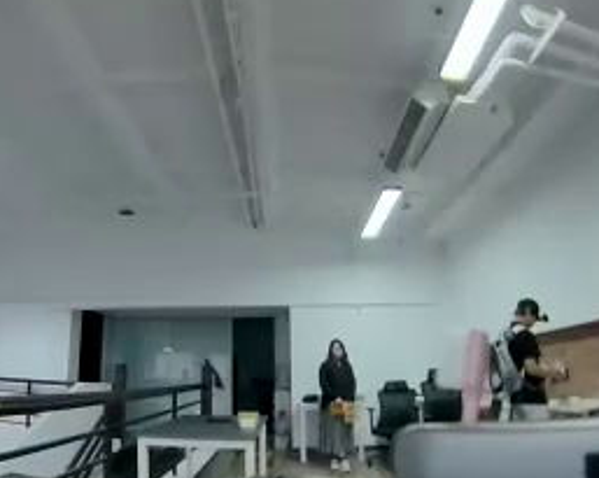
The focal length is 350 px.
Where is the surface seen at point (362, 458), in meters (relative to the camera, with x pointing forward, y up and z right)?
(3.721, -2.627, 0.815)

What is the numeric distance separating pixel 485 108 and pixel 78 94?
10.849ft

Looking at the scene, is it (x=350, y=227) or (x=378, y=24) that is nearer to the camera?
(x=378, y=24)

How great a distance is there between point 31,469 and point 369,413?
13.031 feet

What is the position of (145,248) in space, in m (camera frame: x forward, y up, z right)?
(5.122, -0.096, -2.361)

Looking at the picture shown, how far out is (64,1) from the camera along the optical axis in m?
2.004

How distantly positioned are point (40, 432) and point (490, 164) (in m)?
5.537

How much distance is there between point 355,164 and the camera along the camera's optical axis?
13.269 ft

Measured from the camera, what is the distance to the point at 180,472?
2.818 meters

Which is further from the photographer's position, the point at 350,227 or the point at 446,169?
the point at 350,227

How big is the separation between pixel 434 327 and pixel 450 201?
1.832 m

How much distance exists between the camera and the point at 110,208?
476.2cm

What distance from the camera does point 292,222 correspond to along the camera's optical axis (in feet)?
17.748

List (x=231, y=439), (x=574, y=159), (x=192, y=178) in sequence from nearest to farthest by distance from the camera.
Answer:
(x=231, y=439), (x=574, y=159), (x=192, y=178)

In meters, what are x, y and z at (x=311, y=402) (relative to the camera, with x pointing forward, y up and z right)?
(4.283, -2.135, 0.180)

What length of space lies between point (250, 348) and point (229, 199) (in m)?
3.145

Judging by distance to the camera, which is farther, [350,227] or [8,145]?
[350,227]

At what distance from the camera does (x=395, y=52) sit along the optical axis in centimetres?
261.8

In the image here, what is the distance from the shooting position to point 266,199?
477.0 centimetres

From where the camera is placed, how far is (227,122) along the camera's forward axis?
3225 mm

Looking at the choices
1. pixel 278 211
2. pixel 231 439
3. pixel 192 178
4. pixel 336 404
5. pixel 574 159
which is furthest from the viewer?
pixel 278 211

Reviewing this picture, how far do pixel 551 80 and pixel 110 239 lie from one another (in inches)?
226.22

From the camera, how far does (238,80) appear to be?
8.684 ft
